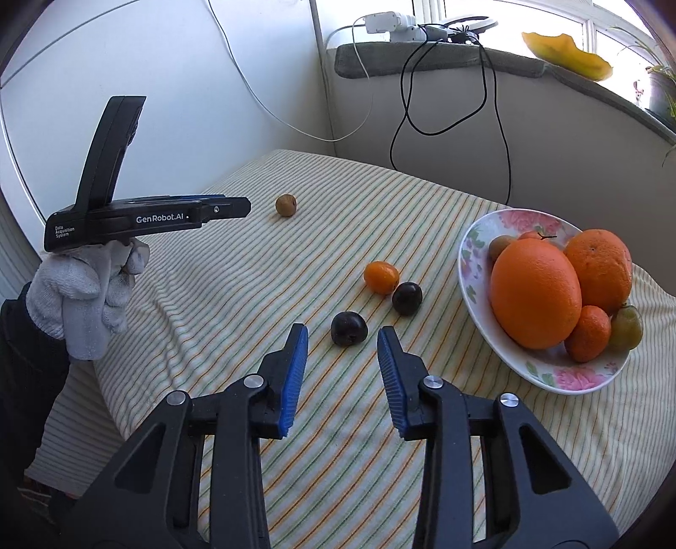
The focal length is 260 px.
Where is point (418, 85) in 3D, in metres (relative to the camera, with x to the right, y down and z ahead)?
(0.144, -0.326, 0.371)

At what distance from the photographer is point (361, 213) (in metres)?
0.275

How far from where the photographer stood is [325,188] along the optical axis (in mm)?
326

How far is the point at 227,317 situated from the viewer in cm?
20.2

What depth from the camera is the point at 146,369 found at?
0.168 m

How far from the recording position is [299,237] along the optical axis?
0.863ft

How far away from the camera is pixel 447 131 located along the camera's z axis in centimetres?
40.6

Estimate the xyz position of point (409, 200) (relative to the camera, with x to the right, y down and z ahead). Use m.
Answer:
(0.080, -0.075, 0.282)

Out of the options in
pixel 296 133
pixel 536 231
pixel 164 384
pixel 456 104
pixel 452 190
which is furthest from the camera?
pixel 296 133

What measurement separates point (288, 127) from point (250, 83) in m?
0.133

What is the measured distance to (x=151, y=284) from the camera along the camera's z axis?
244mm

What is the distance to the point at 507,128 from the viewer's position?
32.7 cm

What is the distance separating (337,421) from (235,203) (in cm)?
18.3

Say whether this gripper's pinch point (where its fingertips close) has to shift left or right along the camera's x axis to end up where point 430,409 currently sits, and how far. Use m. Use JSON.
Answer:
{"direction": "right", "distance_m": 0.027}

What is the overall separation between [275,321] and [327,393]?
0.234ft

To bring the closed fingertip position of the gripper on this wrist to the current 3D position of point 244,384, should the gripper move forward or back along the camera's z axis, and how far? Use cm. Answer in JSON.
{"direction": "back", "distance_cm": 5.6}

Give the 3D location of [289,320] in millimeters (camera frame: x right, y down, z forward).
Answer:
(-37, 41, 193)

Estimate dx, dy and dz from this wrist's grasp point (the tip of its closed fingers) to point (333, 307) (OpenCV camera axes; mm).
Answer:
(-5, -5, 70)

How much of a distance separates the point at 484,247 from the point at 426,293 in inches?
2.47

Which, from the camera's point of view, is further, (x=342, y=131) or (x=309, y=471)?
(x=342, y=131)

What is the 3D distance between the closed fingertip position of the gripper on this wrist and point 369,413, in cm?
5.4

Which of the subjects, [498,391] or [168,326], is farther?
[168,326]

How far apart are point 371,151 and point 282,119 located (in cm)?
21.1

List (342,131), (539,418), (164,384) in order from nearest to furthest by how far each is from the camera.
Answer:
(539,418) → (164,384) → (342,131)

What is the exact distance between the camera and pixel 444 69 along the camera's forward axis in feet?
1.055

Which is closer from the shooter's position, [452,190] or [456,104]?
[452,190]

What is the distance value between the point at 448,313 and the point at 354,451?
11.8cm
